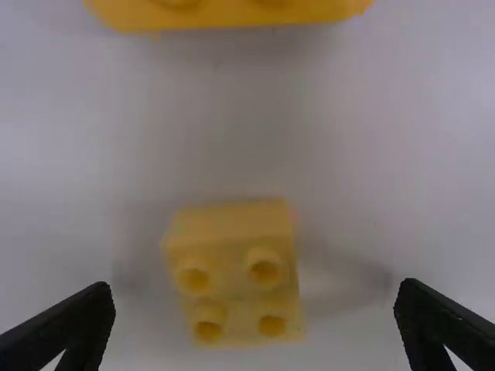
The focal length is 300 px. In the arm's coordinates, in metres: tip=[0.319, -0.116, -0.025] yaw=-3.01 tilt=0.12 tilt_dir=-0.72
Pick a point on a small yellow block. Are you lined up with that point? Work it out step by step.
Small yellow block: at (236, 270)
Spot straight below the gripper: (255, 297)
Gap right in the image ≈ -0.003 m
Gap up in the image ≈ 0.024 m
Image right, in the arm's axes = (cos(yaw), sin(yaw)) = (cos(-3.01), sin(-3.01)) = (-0.991, -0.131)
Image up, in the arm's axes = (-sin(yaw), cos(yaw)) = (0.131, -0.991)
Move = gap right · image right + gap up · image up = -0.003 · (-0.991, -0.131) + 0.024 · (0.131, -0.991) = (0.006, -0.023) m
Target = tip + move = (0.319, -0.116) + (0.006, -0.023) = (0.325, -0.139) m
Length of the move = √(0.006² + (-0.023)²) = 0.024 m
Lined up (within 0.02 m)? 0.024 ≥ 0.02, so no
